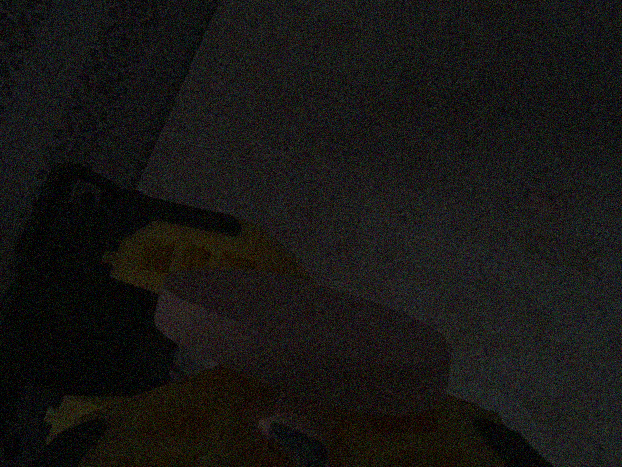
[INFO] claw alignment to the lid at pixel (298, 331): Right: 0.0 inches; up: 1.1 inches
